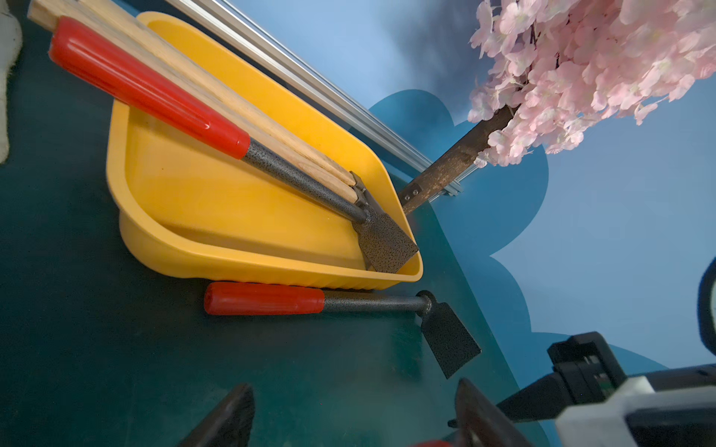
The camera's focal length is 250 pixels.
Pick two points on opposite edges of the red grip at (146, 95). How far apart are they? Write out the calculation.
Real span ≈ 2.4 cm
Edge pixels: (139, 108), (160, 74)
Span in the image = sqrt((160 - 139)^2 + (108 - 74)^2) = 40 px
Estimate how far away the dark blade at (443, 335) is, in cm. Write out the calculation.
Real span ≈ 6.1 cm
Edge pixels: (429, 346), (461, 323)
Span in the image = sqrt((461 - 429)^2 + (346 - 323)^2) = 39 px
Distance = focal length * real span / span in the image = 250 * 6.1 / 39 = 39.1 cm
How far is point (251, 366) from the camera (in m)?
0.208
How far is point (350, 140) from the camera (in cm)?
40.6
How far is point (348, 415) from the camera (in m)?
0.251
